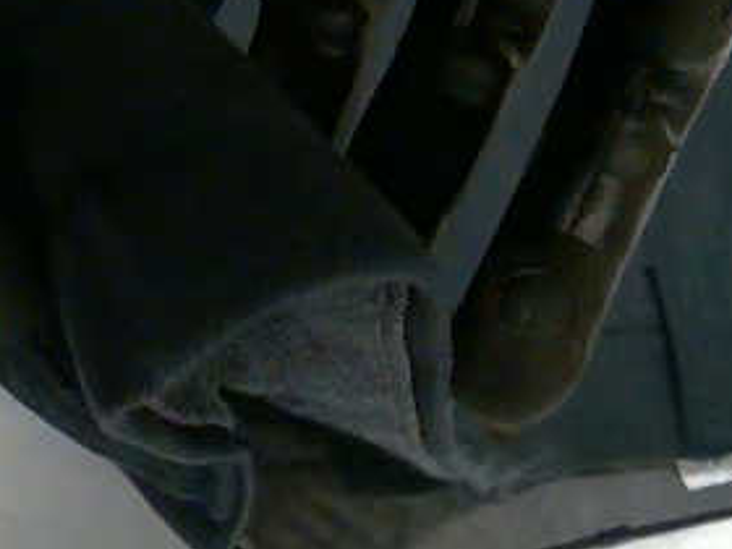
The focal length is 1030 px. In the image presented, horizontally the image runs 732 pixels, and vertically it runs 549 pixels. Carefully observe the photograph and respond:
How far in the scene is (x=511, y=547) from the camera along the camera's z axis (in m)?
0.26

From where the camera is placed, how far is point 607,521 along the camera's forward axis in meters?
0.28

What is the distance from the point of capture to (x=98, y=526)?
20.9 cm

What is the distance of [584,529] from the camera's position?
276 mm

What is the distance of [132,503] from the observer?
0.704 feet

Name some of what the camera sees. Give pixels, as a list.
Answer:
- shorts (257, 403)
